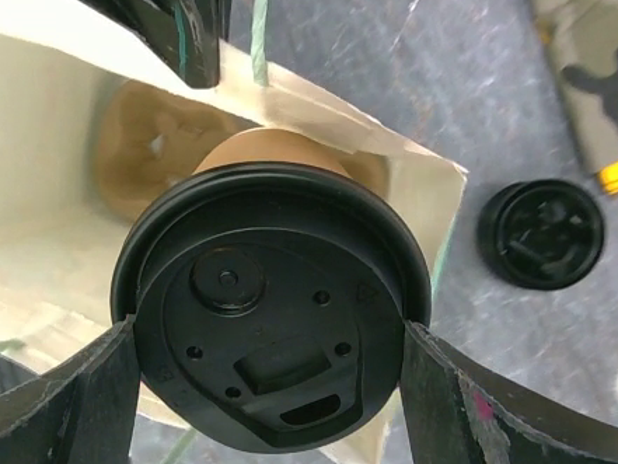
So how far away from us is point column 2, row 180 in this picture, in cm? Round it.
Roughly 25 centimeters.
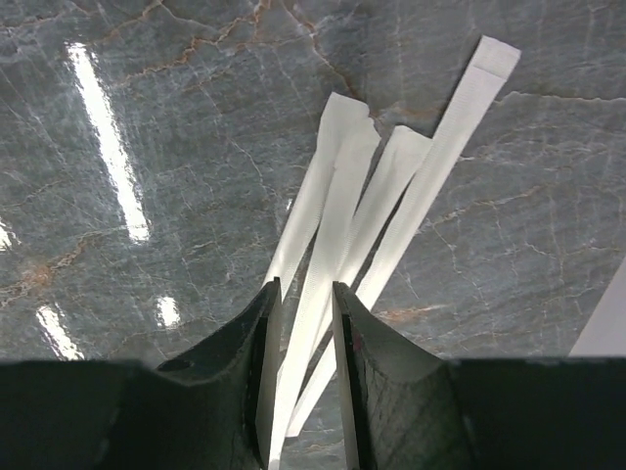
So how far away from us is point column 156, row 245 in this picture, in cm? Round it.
Roughly 16 centimeters.
